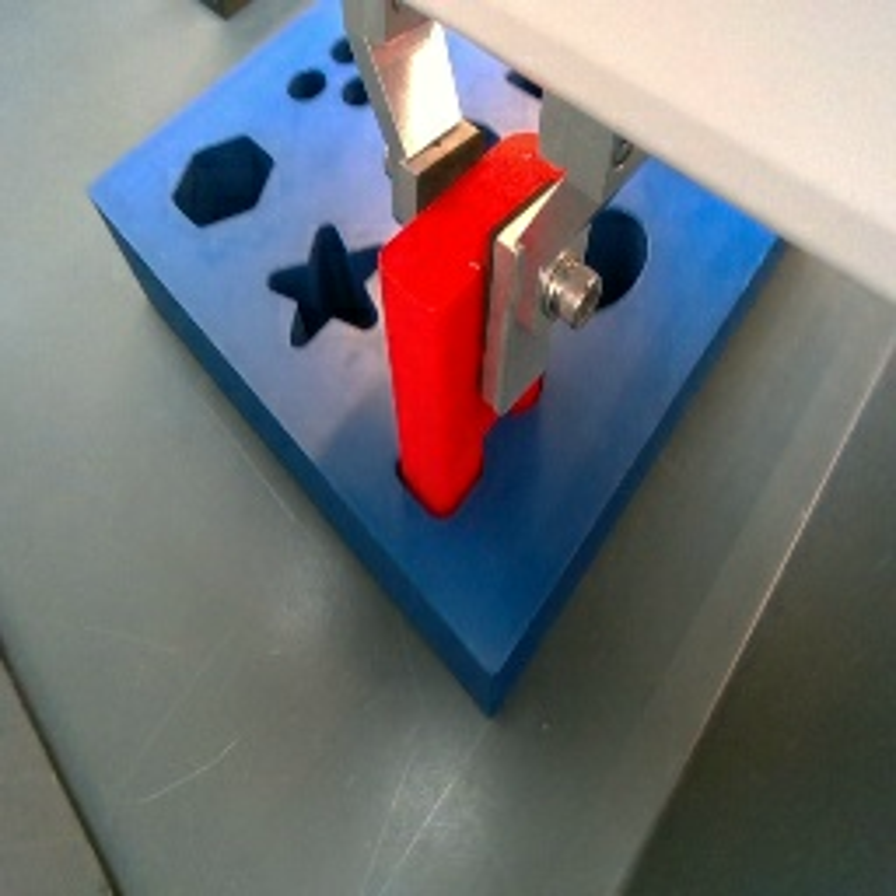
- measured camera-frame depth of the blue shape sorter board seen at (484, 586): 6.1 inches
